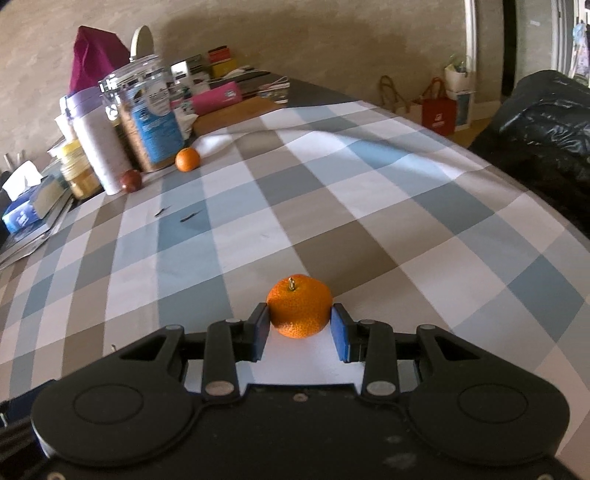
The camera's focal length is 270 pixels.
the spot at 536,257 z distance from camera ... 17.6cm
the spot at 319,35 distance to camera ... 126.7cm
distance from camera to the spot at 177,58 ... 109.2cm
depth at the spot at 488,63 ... 169.5cm
